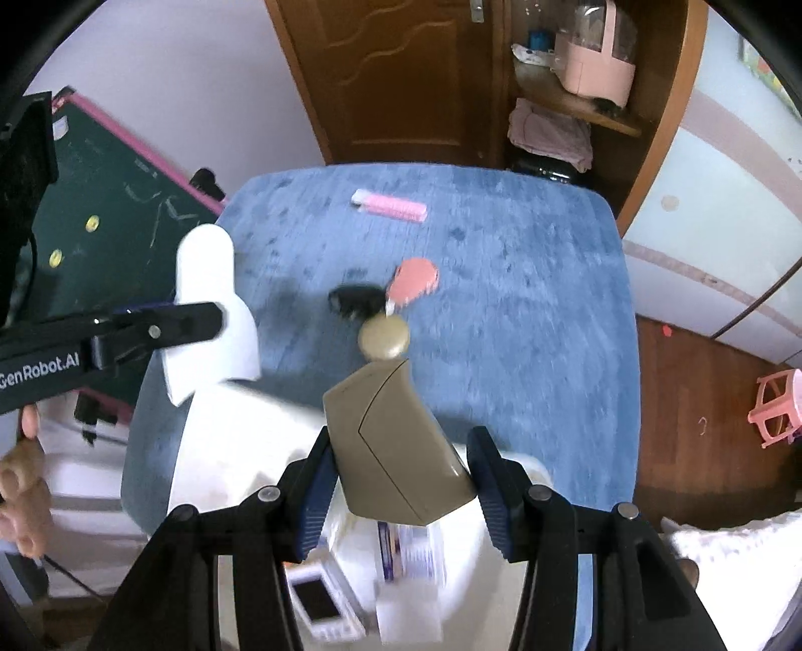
Operator: Tell me the x, y and z of the black plug adapter as seen from the camera, in millimeters, with x right, y down, z forward.
Robot: [-53, -56, 313]
